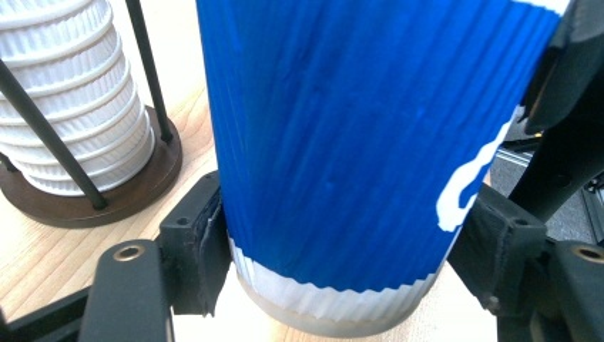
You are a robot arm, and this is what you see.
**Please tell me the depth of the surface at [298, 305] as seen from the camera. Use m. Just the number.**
0.069

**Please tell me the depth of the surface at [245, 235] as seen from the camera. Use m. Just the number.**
0.066

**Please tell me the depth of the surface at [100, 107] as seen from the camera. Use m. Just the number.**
0.158

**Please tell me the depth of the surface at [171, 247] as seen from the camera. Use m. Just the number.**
0.067

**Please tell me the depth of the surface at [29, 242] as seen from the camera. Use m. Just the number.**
0.177

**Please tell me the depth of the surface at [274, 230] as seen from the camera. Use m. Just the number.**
0.060

